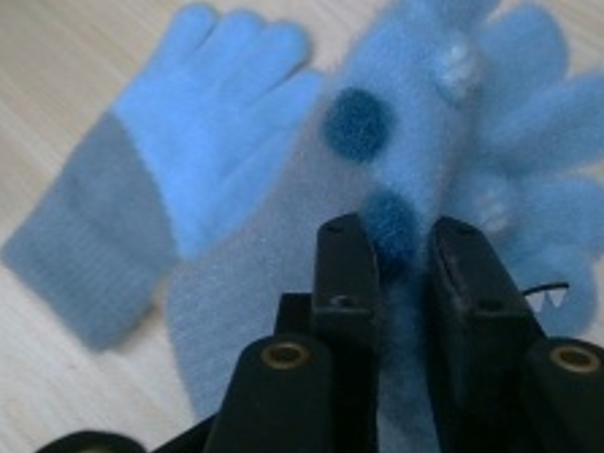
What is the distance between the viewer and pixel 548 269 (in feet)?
0.359

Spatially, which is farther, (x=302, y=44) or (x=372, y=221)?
(x=302, y=44)

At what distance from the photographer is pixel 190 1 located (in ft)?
0.802

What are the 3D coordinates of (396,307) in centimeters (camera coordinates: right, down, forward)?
(1.4, 1.2, 8.6)

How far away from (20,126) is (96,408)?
0.116 metres

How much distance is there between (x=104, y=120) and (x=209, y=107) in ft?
0.130

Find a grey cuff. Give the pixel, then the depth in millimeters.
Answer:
[96,229], 210 millimeters

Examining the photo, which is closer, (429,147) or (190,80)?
(429,147)

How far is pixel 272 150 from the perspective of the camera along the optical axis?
214 mm

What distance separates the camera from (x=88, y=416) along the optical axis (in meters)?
0.211

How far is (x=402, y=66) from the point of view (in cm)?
8.9

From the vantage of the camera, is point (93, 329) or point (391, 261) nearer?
point (391, 261)

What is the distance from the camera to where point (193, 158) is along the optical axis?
215 mm

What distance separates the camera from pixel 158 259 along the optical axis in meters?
0.206

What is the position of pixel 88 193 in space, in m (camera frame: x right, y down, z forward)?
(-0.075, -0.012, 0.213)

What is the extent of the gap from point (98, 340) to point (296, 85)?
114 mm

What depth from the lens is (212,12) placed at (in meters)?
0.238

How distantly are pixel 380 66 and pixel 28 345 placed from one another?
18.5 cm
